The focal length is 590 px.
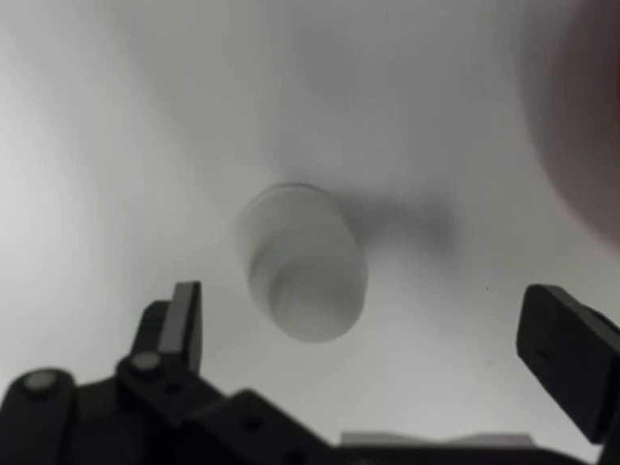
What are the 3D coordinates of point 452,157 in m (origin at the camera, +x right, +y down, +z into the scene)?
(0.055, -0.029, 0.236)

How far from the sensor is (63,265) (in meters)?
0.233

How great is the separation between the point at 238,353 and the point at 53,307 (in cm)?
8.0

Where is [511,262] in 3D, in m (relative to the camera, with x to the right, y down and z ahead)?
(0.081, 0.012, 0.249)

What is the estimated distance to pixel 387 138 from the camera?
0.762 feet

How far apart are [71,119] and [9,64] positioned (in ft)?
0.099

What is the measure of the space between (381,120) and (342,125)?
15mm

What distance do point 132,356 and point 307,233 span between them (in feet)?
0.267

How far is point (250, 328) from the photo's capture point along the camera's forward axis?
24.7cm

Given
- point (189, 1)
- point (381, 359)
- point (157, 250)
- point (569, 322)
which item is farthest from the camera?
point (381, 359)

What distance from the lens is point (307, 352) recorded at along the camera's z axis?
0.252m

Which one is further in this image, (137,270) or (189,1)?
(137,270)

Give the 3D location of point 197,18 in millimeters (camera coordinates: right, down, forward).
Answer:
(-42, -79, 216)

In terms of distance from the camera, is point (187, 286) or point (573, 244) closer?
point (187, 286)

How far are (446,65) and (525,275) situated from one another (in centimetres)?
9.1

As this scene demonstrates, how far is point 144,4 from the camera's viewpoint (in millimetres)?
213

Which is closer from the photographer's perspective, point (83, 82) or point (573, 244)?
point (83, 82)

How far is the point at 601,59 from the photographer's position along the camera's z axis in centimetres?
23.2

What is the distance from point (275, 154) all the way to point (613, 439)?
160 mm

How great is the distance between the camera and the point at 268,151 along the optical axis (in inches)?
9.03

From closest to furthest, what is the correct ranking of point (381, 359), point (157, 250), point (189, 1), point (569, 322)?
point (569, 322) → point (189, 1) → point (157, 250) → point (381, 359)

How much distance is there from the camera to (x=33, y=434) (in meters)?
0.089

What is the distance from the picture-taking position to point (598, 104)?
236 millimetres
